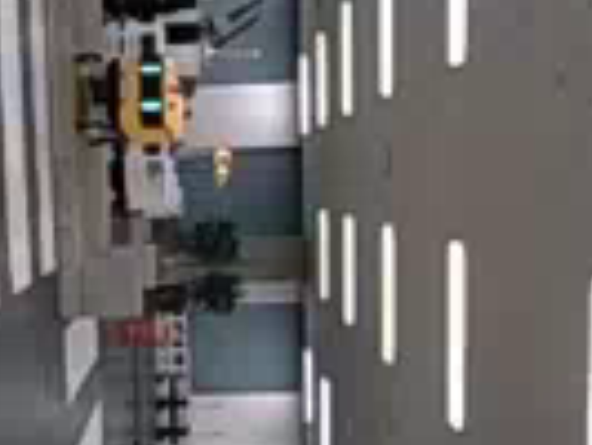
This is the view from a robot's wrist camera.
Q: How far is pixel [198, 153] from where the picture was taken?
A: 407.6 in.
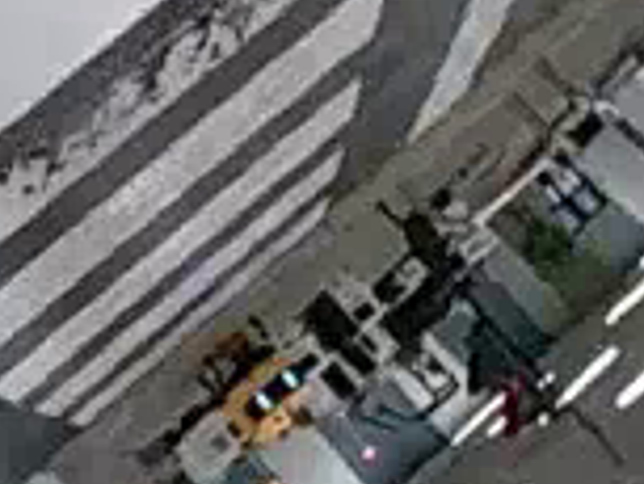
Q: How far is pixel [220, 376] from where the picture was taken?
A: 280.4 in.
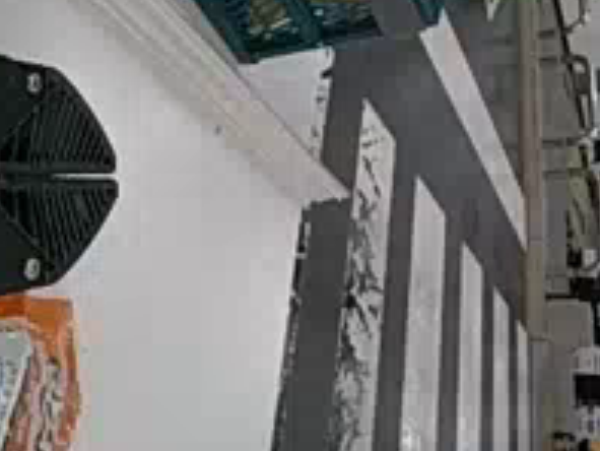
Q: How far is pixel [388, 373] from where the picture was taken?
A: 112.7 in.
